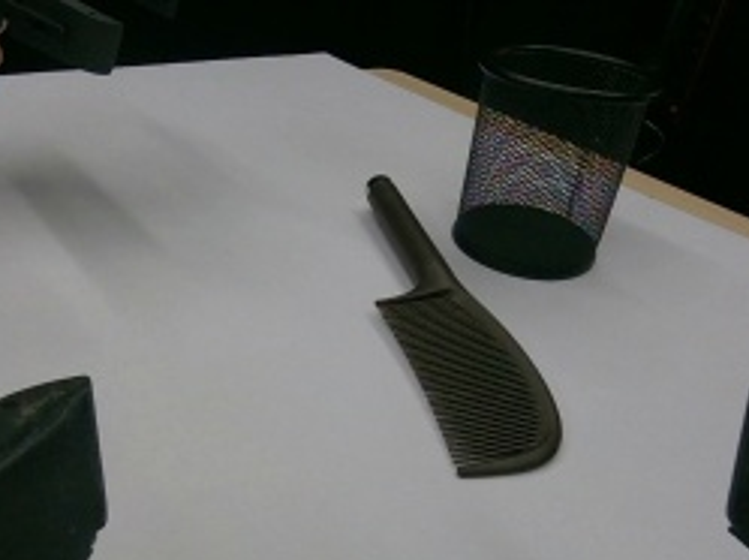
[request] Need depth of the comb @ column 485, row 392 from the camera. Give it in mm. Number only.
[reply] 260
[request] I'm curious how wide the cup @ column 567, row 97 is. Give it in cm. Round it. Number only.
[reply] 8
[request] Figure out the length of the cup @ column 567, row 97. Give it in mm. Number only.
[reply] 125
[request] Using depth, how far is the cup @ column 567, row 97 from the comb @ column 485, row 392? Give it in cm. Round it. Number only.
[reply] 14
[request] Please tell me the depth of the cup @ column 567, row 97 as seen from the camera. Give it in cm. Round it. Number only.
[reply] 29
